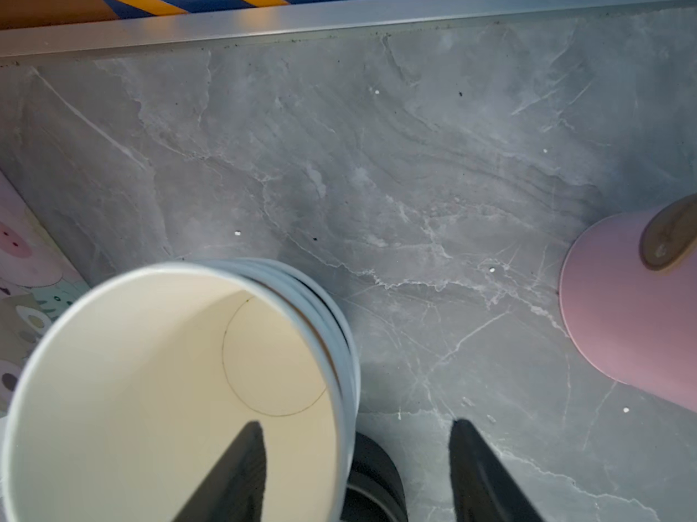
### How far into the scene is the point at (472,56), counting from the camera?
I'd say 10.1 inches.

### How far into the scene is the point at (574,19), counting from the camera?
I'd say 10.0 inches.

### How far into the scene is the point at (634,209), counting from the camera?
I'd say 9.7 inches.

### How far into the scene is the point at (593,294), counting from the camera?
I'd say 8.3 inches.

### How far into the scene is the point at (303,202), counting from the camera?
I'd say 10.3 inches.

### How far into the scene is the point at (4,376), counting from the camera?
I'd say 6.9 inches.

